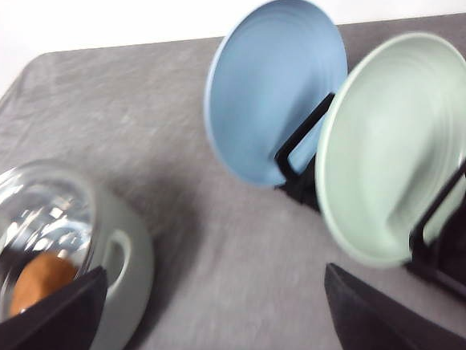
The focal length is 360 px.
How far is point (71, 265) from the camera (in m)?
0.450
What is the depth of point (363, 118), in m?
0.319
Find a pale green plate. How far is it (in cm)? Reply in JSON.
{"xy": [391, 144], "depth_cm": 34.8}
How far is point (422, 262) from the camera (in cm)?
34.6
